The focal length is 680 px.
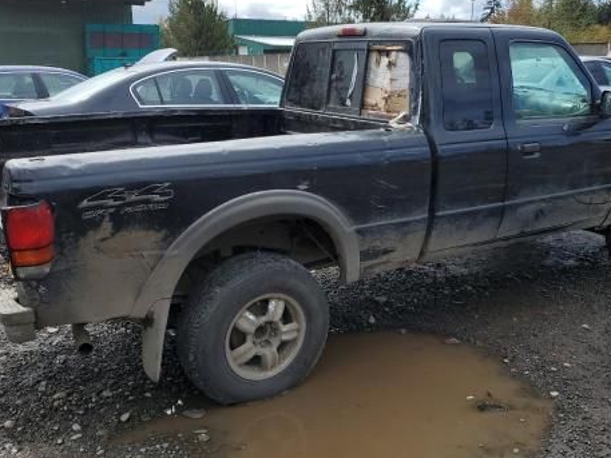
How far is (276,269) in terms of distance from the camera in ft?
11.5

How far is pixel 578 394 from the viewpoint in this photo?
3.61m

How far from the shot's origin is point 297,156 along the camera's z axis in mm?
3474

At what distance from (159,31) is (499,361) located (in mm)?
36588

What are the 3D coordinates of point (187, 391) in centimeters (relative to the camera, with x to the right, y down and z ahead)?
(-64, 89, 376)

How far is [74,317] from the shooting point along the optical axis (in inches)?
122

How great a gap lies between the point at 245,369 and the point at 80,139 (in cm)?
217

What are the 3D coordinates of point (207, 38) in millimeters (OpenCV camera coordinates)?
(-5547, -10908, 38618)

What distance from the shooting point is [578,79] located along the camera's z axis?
184 inches

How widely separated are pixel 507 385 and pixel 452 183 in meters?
1.20

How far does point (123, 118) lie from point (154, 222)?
6.44 ft

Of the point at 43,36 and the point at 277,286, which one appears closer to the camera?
the point at 277,286

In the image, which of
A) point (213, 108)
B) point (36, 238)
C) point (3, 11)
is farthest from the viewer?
point (3, 11)

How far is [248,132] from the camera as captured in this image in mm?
5280

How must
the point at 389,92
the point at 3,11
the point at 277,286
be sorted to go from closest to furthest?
the point at 277,286 < the point at 389,92 < the point at 3,11

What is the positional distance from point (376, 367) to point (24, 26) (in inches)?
1399

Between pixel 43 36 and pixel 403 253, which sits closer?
pixel 403 253

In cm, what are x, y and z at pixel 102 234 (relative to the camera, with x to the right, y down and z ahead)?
(-90, 2, 304)

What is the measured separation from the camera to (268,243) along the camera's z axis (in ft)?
12.5

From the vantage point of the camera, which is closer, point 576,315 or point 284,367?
point 284,367

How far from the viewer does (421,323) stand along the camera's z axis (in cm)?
459

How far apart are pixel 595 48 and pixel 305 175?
101 feet

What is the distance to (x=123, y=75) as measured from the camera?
7.91 meters
